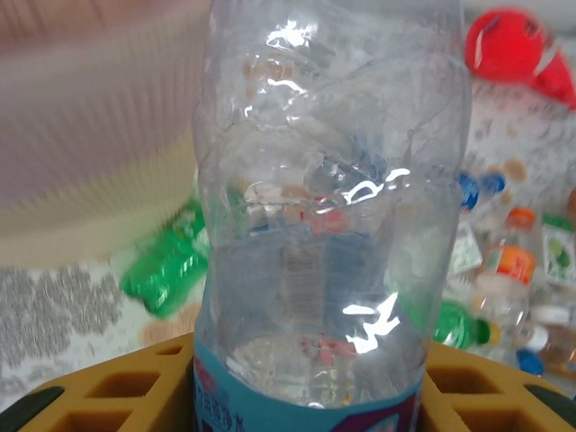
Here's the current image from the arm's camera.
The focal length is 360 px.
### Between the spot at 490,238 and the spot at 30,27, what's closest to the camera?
spot at 30,27

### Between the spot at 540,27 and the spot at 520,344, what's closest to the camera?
spot at 520,344

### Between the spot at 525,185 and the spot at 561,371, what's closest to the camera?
spot at 561,371

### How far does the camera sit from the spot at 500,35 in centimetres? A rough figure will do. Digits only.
50

